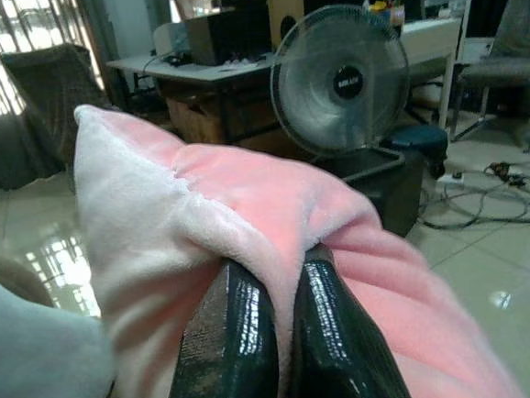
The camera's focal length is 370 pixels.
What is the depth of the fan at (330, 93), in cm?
111.3
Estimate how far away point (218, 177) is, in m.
0.140
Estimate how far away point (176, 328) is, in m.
0.108
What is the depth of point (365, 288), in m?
0.109
